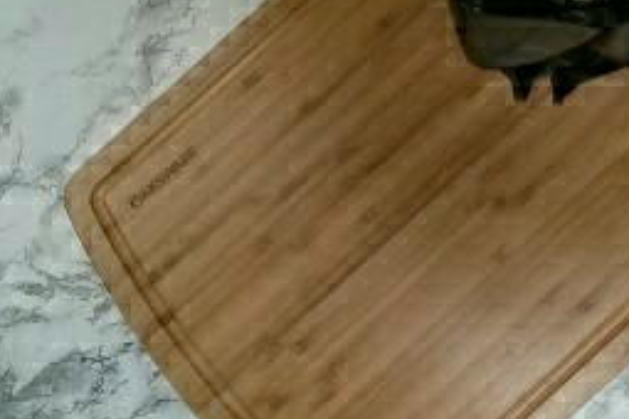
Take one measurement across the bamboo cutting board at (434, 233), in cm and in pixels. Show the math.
Actual size ≈ 28.8 cm
Endpoints: (244, 26), (586, 398)
Size in the image = sqrt((586 - 244)^2 + (398 - 26)^2) = 505 px
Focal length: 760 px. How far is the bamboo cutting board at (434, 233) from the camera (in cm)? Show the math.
Depth = focal length * actual size / size in the image = 760 * 28.8 / 505 = 43.3 cm
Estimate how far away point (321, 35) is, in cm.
44.7
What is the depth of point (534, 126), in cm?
42.6
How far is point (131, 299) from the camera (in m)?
0.437
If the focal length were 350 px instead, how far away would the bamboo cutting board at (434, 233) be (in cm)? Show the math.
Depth = focal length * actual size / size in the image = 350 * 28.8 / 505 = 20.0 cm
